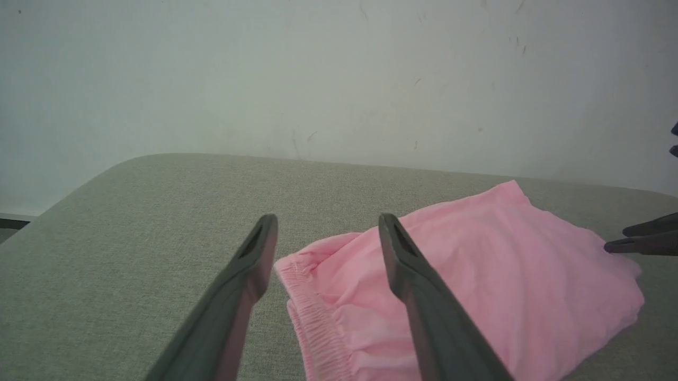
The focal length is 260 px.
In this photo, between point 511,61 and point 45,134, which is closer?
point 511,61

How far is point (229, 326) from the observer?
6.2cm

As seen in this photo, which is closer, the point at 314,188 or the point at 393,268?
the point at 393,268

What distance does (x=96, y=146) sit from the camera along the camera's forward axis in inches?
24.11

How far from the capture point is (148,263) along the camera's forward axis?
0.237 meters

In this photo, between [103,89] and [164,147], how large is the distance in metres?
0.164

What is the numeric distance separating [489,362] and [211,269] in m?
0.233

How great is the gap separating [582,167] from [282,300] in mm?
730

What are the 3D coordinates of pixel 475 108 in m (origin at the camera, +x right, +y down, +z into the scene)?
(0.280, -0.149, 0.526)

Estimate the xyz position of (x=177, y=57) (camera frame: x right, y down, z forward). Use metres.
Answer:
(-0.307, -0.241, 0.499)

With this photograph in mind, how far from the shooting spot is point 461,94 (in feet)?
1.679

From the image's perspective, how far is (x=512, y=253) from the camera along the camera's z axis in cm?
22.9

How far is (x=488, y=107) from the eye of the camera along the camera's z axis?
1.714 feet

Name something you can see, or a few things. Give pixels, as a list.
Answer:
- waistband (313, 317)

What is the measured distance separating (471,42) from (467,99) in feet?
0.343

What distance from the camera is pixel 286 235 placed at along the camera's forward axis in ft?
0.880

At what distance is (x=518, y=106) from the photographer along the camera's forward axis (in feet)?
1.701

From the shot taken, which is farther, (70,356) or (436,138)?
(436,138)
